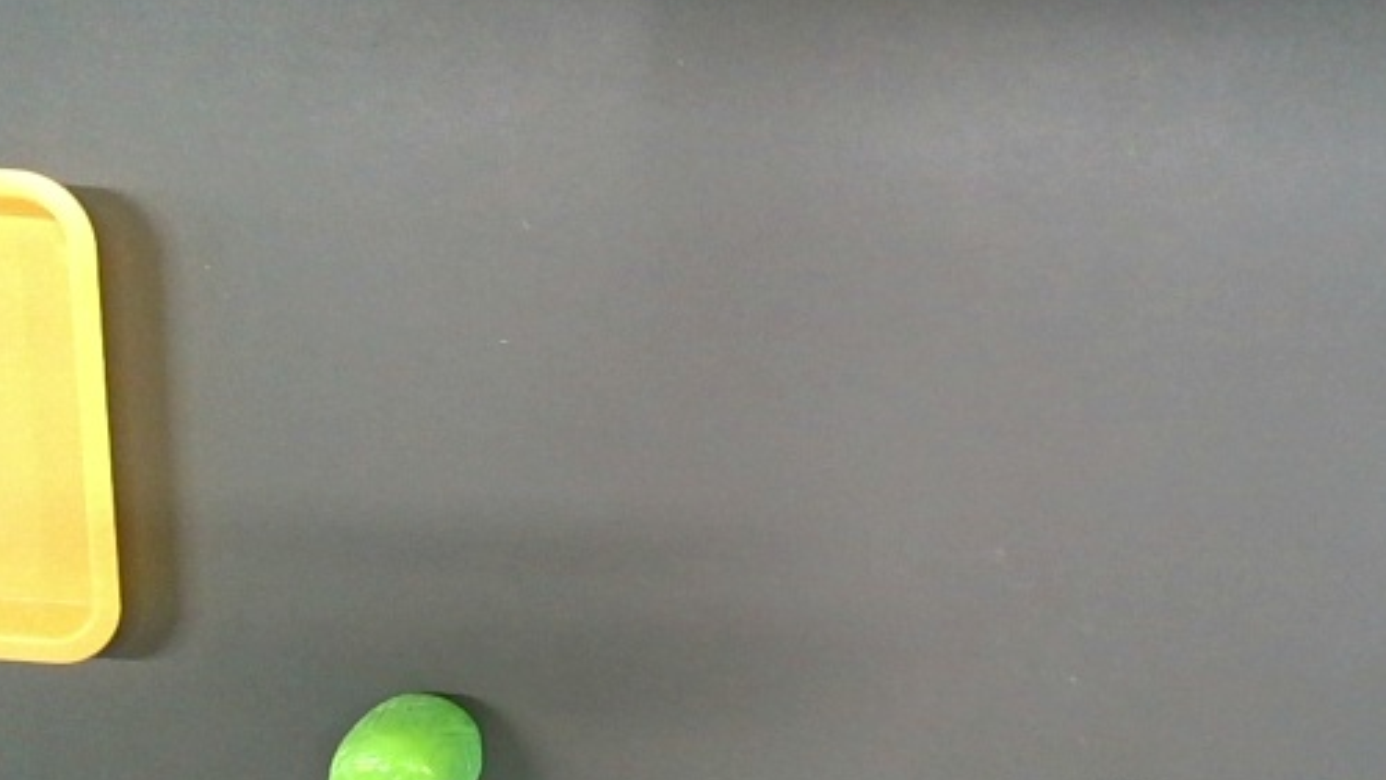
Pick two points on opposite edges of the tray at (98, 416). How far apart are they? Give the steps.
Physical size ≈ 26.4 cm
Edges: (27, 172), (27, 662)
Size in the image = 662 - 172 = 490 px
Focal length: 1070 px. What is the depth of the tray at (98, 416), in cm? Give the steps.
Distance = focal length * physical size / size in the image = 1070 * 26.4 / 490 = 57.6 cm
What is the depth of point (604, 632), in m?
0.607
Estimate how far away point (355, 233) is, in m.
0.567
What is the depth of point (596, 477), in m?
0.590
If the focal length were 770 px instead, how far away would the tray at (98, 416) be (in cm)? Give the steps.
Distance = focal length * physical size / size in the image = 770 * 26.4 / 490 = 41.5 cm
